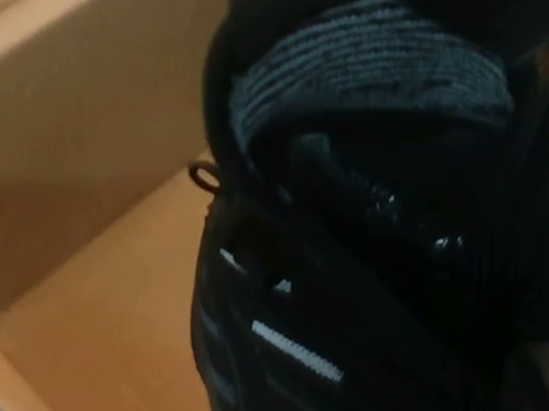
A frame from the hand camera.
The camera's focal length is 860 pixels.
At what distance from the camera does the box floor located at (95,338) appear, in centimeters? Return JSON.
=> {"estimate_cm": 41.9}
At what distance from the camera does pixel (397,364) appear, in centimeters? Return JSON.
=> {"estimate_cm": 13.0}
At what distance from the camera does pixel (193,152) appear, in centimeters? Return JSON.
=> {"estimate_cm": 48.1}
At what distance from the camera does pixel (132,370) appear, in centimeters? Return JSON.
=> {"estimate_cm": 40.5}
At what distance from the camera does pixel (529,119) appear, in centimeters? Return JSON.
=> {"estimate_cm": 12.5}
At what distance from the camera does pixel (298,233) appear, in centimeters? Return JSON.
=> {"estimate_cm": 14.0}
